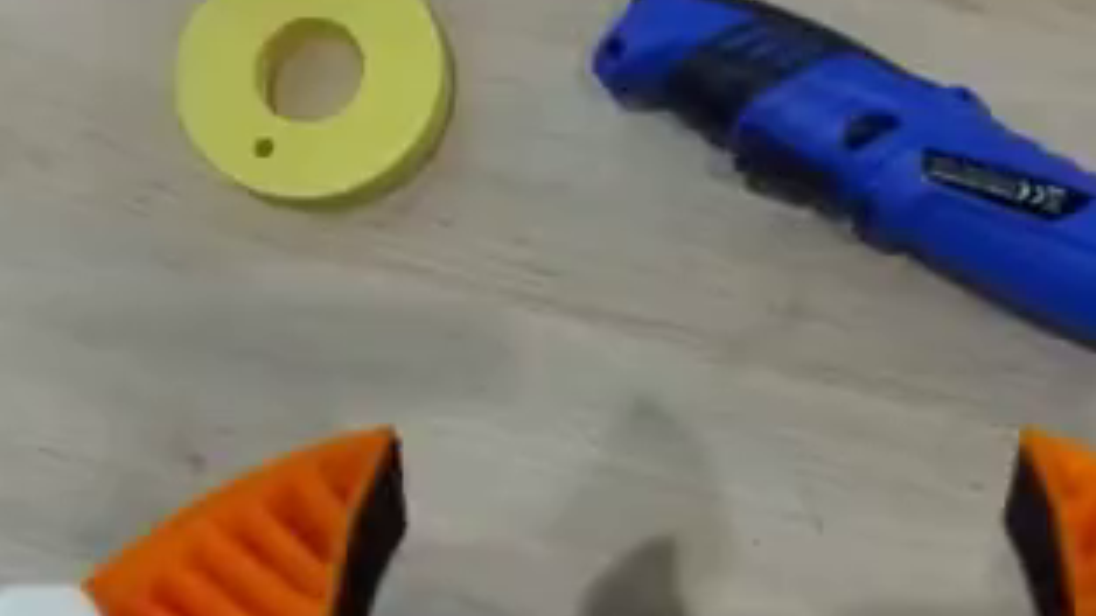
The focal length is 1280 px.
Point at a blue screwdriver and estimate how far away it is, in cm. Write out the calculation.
Position in the image: (877, 145)
Edges: (909, 254), (981, 102)
Size in the image = sqrt((981 - 909)^2 + (254 - 102)^2) = 168 px
Real size ≈ 5.2 cm
Depth = focal length * real size / size in the image = 1280 * 5.2 / 168 = 39.6 cm
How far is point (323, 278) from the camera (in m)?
0.43
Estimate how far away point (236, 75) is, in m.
0.43
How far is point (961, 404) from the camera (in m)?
0.42
